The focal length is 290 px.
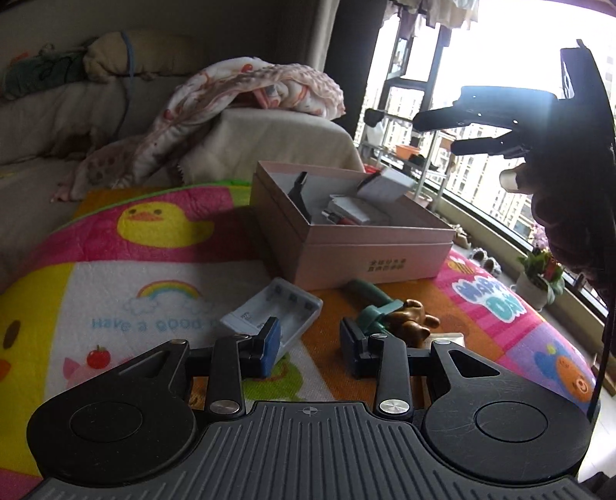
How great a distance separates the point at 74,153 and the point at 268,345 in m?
0.93

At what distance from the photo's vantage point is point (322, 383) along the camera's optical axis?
183 millimetres

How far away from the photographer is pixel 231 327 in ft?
0.61

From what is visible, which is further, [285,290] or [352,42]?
[352,42]

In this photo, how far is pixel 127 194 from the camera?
0.37 meters

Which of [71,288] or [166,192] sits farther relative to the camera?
[166,192]

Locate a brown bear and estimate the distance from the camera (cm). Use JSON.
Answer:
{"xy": [412, 319], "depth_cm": 21.2}

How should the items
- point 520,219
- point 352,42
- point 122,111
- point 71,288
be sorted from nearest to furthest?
point 71,288 < point 122,111 < point 352,42 < point 520,219

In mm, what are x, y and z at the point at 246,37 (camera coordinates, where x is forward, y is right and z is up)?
(884, -243, 857)

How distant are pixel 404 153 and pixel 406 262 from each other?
2.27m

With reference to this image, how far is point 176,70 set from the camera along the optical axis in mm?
790

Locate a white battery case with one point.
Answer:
(277, 312)

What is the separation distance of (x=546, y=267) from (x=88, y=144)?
2167mm

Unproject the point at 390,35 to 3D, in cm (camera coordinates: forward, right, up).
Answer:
(219.9, 83.2, 219.8)

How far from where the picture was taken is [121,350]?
15.6 cm

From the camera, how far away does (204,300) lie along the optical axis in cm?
22.5

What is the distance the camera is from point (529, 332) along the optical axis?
272 millimetres

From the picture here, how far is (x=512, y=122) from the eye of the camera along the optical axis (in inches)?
6.07

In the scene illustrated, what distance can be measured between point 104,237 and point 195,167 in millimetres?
210
